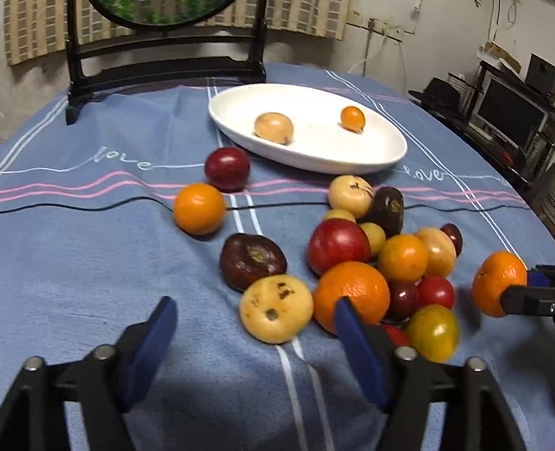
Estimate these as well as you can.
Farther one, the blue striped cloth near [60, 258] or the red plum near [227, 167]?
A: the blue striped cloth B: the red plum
B: the red plum
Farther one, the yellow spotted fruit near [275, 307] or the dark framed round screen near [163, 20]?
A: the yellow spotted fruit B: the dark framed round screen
B: the dark framed round screen
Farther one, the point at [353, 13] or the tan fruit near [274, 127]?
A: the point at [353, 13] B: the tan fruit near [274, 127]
A: the point at [353, 13]
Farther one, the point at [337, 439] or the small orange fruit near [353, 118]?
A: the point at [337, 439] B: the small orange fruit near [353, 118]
B: the small orange fruit near [353, 118]
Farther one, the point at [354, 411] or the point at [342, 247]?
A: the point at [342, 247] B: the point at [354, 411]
A: the point at [342, 247]
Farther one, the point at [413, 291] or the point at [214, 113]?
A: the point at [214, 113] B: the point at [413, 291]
A: the point at [214, 113]
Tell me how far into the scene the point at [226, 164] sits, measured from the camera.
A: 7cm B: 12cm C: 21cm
C: 21cm
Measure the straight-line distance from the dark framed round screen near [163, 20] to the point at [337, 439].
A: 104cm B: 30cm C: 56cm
C: 56cm
